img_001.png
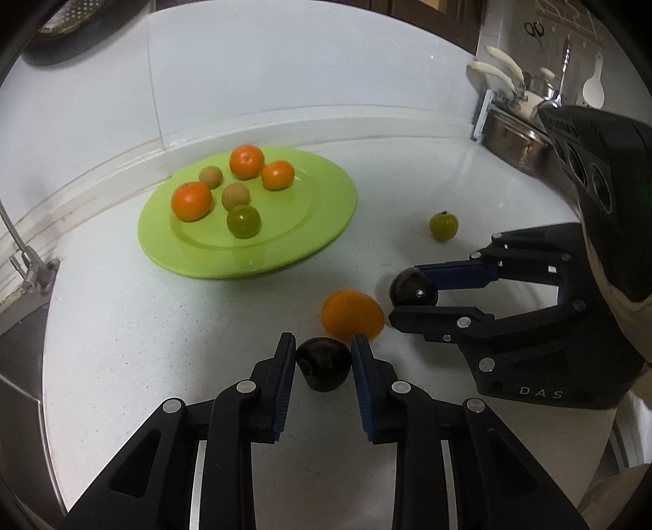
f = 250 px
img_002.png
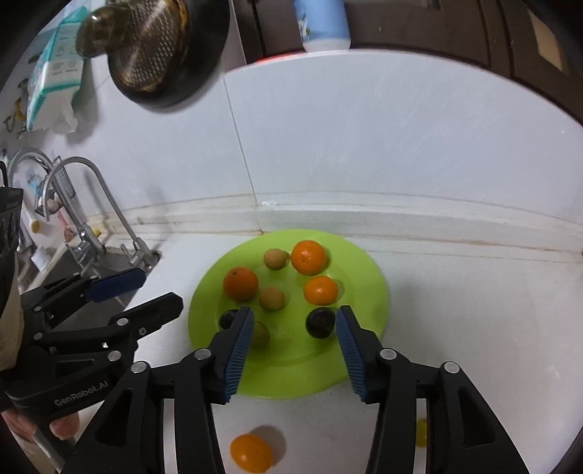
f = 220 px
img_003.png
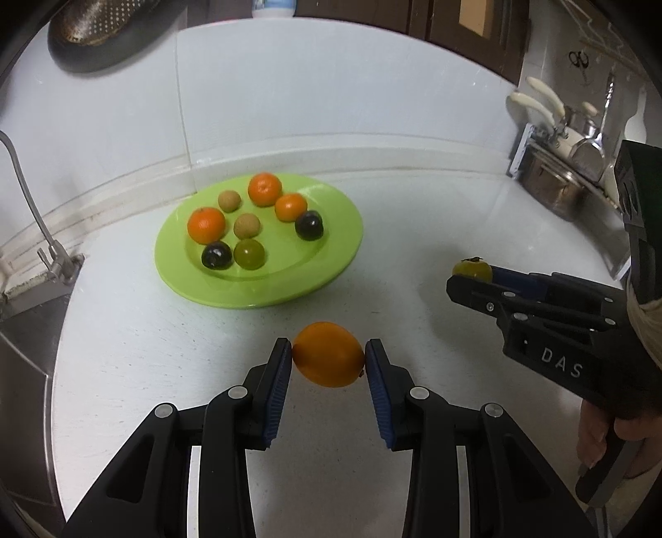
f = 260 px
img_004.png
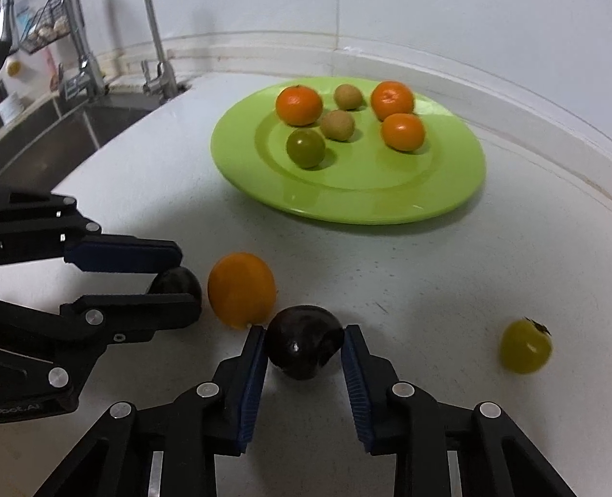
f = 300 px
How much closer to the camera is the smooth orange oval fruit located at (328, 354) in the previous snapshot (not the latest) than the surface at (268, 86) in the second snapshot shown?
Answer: 4 inches
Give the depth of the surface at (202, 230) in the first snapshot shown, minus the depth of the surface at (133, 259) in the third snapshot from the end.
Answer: -5 inches
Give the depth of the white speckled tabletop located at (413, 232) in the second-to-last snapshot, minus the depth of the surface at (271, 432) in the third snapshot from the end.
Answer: 6 inches
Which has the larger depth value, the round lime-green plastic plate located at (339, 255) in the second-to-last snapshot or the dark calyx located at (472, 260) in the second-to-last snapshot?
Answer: The round lime-green plastic plate
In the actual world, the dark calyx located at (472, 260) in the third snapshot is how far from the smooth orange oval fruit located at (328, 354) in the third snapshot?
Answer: ~5 inches
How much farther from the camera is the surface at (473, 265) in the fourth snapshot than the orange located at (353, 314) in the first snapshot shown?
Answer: 1 inch
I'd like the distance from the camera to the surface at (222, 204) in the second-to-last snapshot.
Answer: ~11 inches
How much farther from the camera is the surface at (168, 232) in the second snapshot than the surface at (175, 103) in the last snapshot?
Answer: 4 inches
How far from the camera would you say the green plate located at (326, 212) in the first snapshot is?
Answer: ~9 inches
